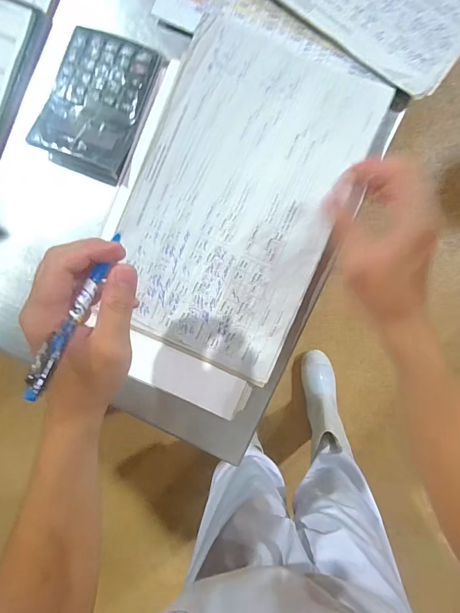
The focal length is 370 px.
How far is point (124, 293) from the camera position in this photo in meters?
0.26

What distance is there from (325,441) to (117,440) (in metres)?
0.75

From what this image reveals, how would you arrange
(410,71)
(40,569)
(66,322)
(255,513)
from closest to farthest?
1. (66,322)
2. (40,569)
3. (410,71)
4. (255,513)

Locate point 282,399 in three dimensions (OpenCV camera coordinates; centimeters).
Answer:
(17.8, 32.0, 126.2)

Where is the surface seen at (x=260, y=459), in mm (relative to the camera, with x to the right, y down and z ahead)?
(71, 353, 852)

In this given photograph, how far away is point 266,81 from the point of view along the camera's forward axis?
0.39 metres

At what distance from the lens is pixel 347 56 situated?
391 mm

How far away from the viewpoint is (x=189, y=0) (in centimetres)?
40.4

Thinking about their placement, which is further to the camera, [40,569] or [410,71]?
[410,71]

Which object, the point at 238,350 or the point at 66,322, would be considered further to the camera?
the point at 238,350

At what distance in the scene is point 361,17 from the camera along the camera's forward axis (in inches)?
15.24

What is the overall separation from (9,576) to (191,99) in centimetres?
47.3

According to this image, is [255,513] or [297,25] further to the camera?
[255,513]

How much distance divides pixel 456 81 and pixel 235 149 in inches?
49.61

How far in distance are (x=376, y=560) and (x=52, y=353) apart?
1.935 ft

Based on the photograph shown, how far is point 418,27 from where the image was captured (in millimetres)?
379

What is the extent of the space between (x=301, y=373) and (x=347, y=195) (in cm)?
101.3

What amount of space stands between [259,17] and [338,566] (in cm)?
73.1

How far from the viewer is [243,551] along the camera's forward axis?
55.4cm

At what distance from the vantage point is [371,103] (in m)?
0.38

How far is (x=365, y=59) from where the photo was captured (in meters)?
0.39

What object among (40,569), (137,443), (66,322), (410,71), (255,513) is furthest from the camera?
(137,443)

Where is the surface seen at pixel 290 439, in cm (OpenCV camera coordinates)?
(20.6, 45.2, 125.5)
